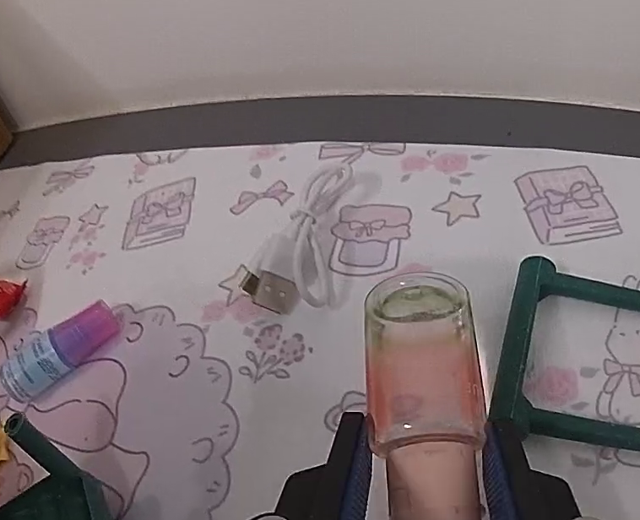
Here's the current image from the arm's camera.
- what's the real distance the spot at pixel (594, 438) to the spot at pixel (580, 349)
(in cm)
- 3.3 cm
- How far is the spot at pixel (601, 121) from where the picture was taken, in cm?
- 22.2 cm
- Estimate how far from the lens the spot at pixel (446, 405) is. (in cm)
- 10.7 cm
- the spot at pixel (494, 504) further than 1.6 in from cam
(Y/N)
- Y
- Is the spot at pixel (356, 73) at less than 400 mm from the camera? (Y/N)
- Y
